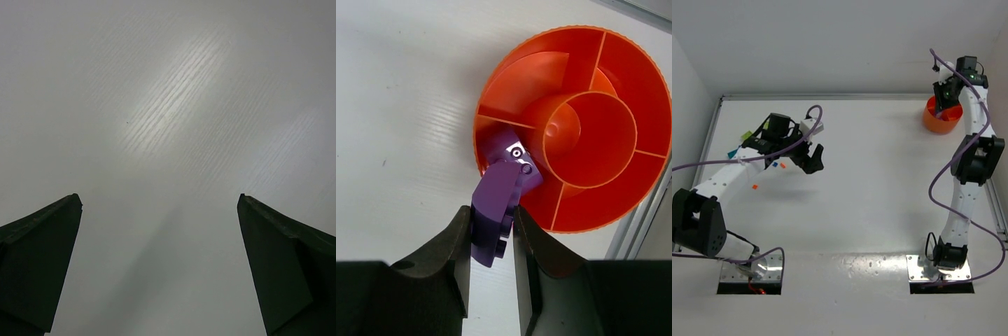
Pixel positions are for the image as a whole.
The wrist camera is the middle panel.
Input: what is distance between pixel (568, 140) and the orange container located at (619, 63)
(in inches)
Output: 3.2 inches
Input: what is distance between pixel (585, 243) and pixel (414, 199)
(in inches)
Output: 7.9 inches
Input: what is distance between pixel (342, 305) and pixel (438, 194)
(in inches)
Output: 10.5 inches
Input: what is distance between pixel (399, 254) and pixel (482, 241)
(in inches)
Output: 8.1 inches
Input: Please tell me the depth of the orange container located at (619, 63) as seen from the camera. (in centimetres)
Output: 21.4 centimetres
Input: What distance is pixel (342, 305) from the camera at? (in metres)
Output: 0.030 metres
